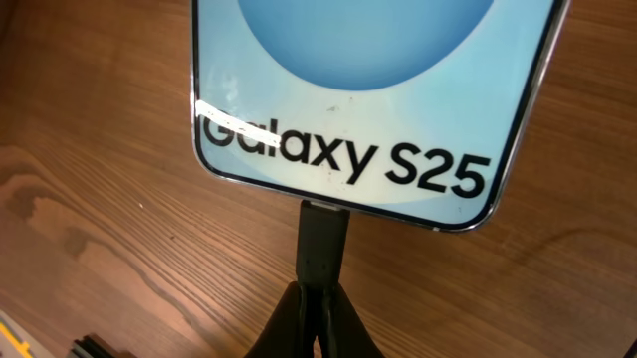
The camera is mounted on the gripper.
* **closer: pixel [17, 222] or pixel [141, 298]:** pixel [141, 298]
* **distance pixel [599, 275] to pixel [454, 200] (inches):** 12.8
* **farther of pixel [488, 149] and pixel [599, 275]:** pixel [599, 275]
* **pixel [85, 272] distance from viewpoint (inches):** 18.0
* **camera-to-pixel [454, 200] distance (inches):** 2.5
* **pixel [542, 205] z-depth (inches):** 11.9
